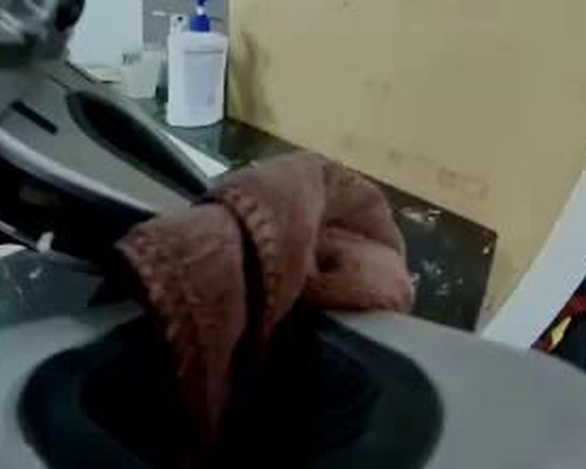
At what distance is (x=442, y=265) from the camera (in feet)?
0.991

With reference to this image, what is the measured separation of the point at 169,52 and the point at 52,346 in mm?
449

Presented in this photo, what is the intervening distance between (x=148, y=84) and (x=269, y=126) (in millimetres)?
267

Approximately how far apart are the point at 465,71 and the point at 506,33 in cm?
5.8

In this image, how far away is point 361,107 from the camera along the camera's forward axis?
40.0cm

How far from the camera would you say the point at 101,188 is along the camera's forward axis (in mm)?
73

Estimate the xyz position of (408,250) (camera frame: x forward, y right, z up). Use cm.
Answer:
(31.2, 10.7, -1.7)

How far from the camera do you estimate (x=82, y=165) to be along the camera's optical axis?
71 millimetres

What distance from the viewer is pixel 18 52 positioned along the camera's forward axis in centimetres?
5.5

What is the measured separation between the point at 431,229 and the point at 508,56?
19.4 centimetres

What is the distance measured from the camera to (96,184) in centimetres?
7.2

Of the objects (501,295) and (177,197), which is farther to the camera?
(501,295)

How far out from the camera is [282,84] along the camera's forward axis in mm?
446

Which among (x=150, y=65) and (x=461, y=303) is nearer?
(x=461, y=303)

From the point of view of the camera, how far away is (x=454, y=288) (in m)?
0.281

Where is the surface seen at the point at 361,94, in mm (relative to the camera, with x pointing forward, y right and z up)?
(389, 93, 173)

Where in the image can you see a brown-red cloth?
(258, 241)

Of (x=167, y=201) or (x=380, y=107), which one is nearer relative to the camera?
(x=167, y=201)
